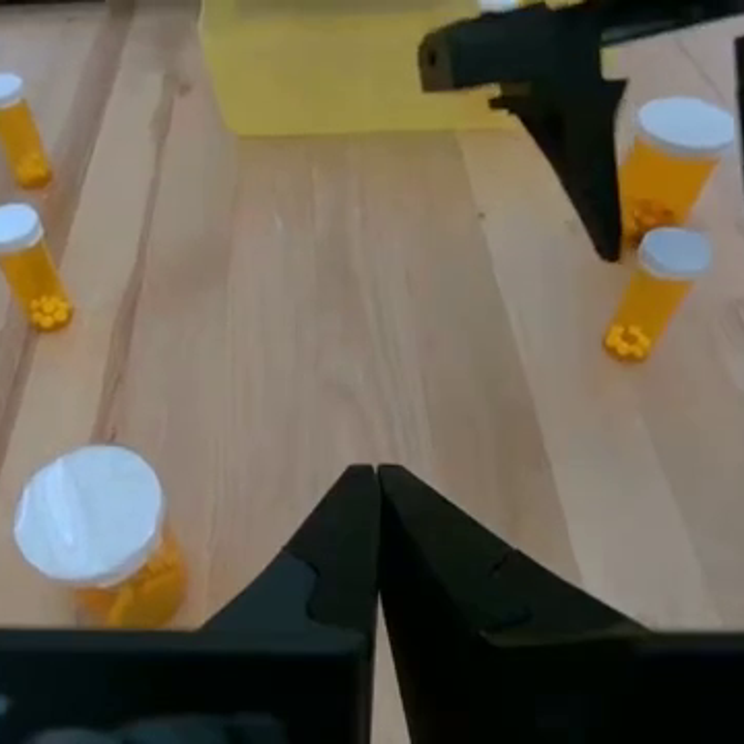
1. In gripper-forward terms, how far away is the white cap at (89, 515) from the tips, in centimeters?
Roughly 7.7cm.
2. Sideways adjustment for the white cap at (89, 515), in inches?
3.0in left.
